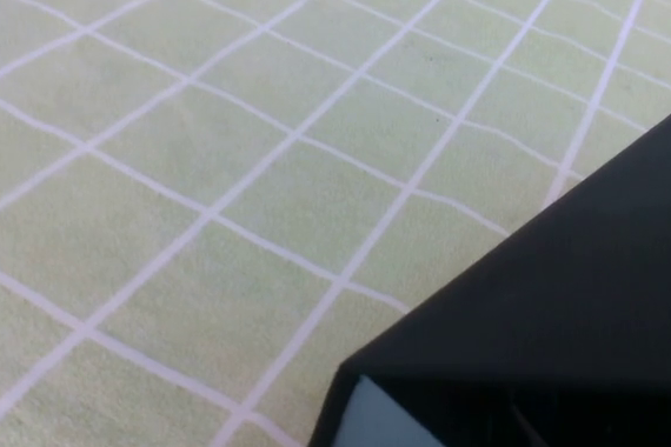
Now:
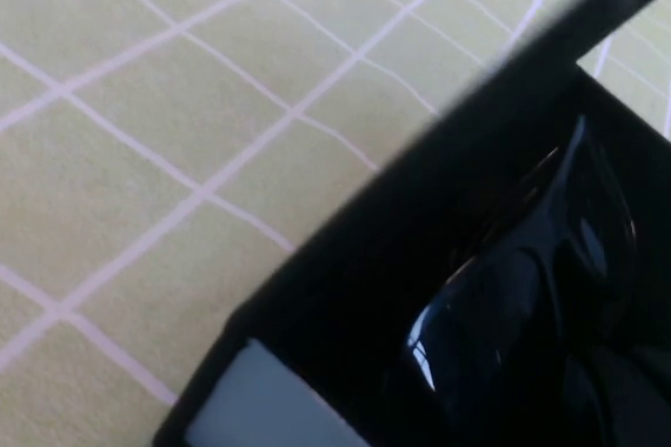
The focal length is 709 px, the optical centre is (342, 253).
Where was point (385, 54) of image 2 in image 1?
[484, 112]
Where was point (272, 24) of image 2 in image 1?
[375, 109]
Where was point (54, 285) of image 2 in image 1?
[234, 389]
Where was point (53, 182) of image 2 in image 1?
[217, 298]
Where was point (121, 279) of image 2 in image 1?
[286, 375]
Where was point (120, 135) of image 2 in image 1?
[264, 244]
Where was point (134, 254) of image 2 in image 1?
[293, 350]
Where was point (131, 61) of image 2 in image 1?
[261, 174]
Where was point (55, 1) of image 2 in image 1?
[191, 134]
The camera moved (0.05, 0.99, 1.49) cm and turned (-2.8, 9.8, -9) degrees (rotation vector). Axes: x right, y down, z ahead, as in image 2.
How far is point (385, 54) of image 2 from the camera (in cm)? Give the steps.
In image 1: (484, 112)
Lens distortion: small
With the camera's turn undone = (484, 112) rotated by (2.8, -9.8, 9) degrees = (385, 94)
Disparity in y = 94 − 54 = 40 px
Pixels from centre = 94 − 253 = -159 px
Depth = (focal length × move down − pixels from centre × move ahead) / disparity = (709 × 0.99 − (-159) × 1.49) / 40 = (701.91 − (-236.91)) / 40 = 938.82 / 40 = 23.5 cm
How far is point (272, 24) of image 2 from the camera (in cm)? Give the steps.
In image 1: (375, 109)
Lens distortion: small
With the camera's turn undone = (375, 109) rotated by (2.8, -9.8, 9) degrees = (279, 69)
Disparity in y = 69 − 24 = 45 px
Pixels from centre = 69 − 253 = -184 px
Depth = (focal length × move down − pixels from centre × move ahead) / disparity = (709 × 0.99 − (-184) × 1.49) / 45 = (701.91 − (-274.16)) / 45 = 976.07 / 45 = 21.7 cm
